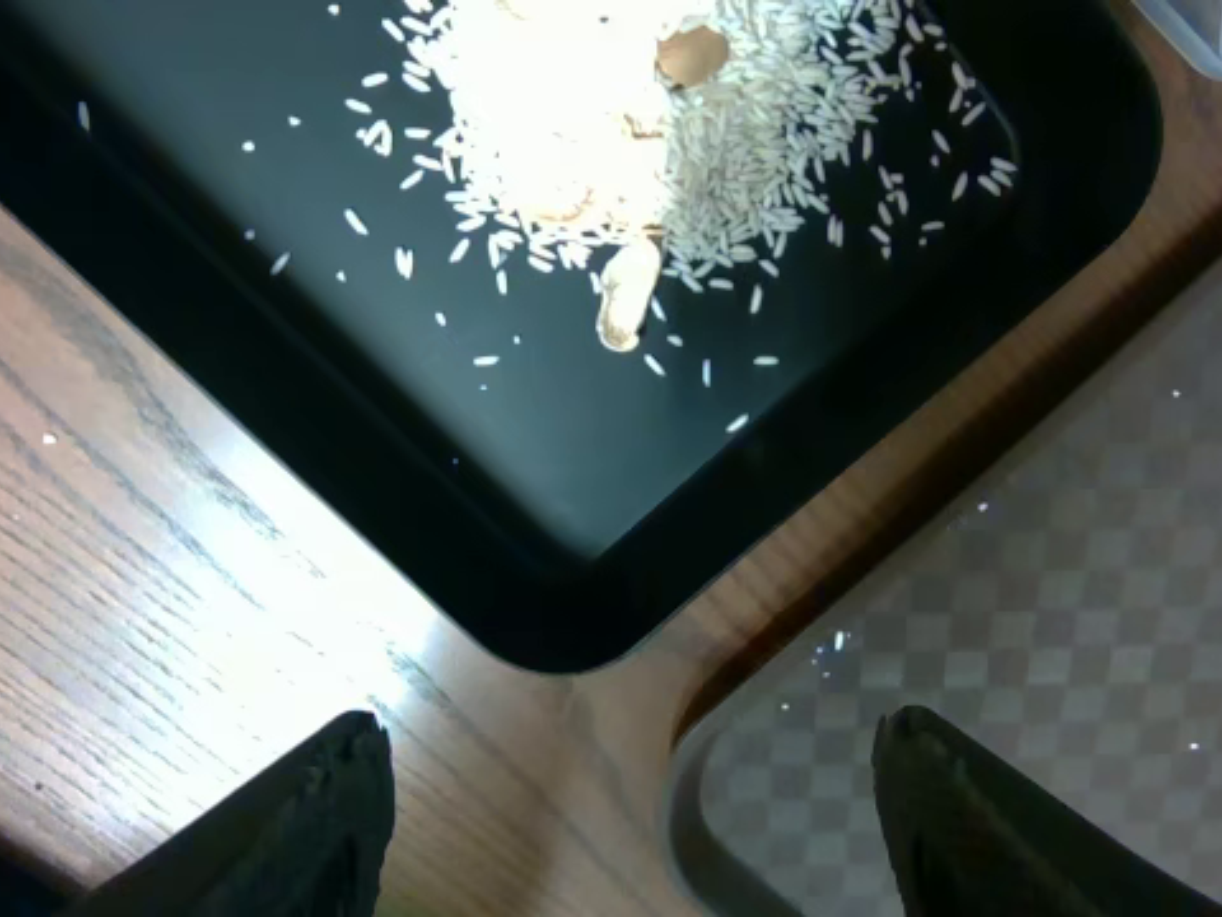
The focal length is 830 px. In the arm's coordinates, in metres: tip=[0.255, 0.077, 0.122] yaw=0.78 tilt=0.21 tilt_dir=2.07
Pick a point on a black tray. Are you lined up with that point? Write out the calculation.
Black tray: at (561, 497)
Spot straight below the gripper: (595, 463)
Error right in the picture ≈ -0.009 m
Error up in the picture ≈ -0.009 m
Picture right, in the arm's axes = (cos(yaw), sin(yaw)) = (cos(0.78), sin(0.78)) = (0.711, 0.703)
Picture up, in the arm's axes = (-sin(yaw), cos(yaw)) = (-0.703, 0.711)
Move = error right · picture right + error up · picture up = -0.009 · (0.711, 0.703) + (-0.009) · (-0.703, 0.711) = (0.000, -0.013) m
Goal = tip + move = (0.255, 0.077) + (0.000, -0.013) = (0.255, 0.064) m
Distance to move = √(0.000² + (-0.013)²) = 0.013 m
Lined up (within 0.02 m)? 0.013 < 0.02, so yes
